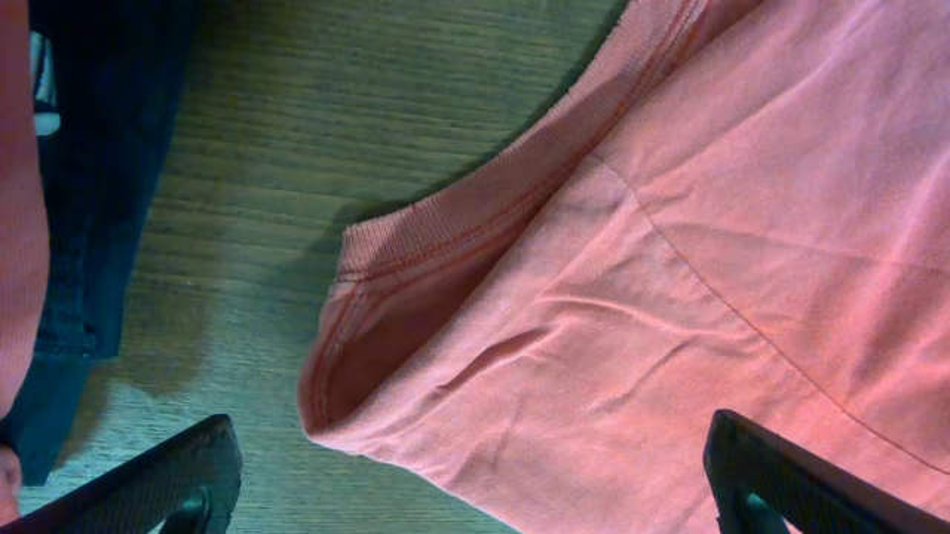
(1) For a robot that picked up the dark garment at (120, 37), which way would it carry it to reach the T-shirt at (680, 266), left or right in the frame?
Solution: right
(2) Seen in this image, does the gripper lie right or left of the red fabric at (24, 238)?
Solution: right
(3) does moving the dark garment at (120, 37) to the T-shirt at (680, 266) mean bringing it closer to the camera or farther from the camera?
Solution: farther
